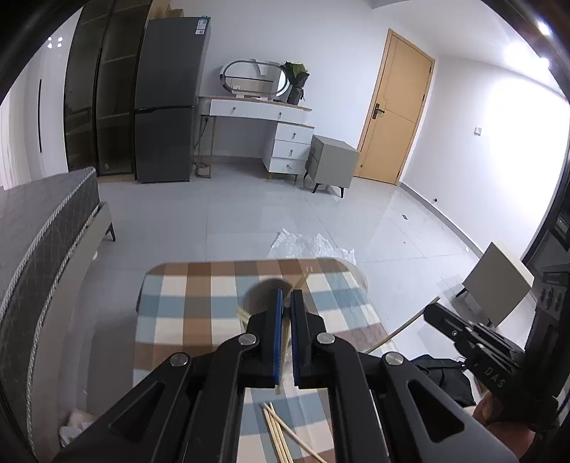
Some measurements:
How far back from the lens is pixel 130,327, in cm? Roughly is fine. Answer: 66 centimeters.
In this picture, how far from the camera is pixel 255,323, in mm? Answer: 96 millimeters.
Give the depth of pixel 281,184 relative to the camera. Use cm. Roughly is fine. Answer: 200 centimeters.
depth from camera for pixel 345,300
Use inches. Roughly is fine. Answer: 22 inches.
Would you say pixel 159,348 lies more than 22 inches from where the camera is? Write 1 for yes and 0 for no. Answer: 0
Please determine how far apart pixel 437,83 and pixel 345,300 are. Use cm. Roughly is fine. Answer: 338 centimeters.
